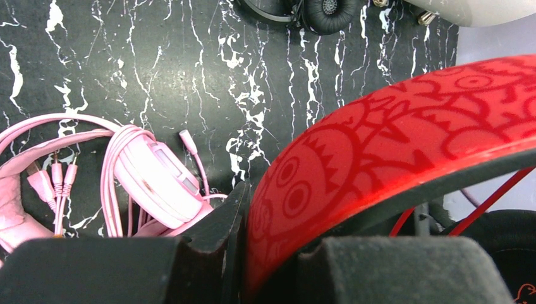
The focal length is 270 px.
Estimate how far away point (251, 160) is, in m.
0.39
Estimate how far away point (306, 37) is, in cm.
40.8
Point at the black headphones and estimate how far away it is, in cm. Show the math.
Location: (324, 16)
Opposite edges: (254, 17), (352, 17)
Apparent size = 352 − 254 = 98 px
Actual size ≈ 12.7 cm
Distance = focal length × actual size / apparent size = 270 × 12.7 / 98 = 35.0 cm
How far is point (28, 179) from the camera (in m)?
0.27
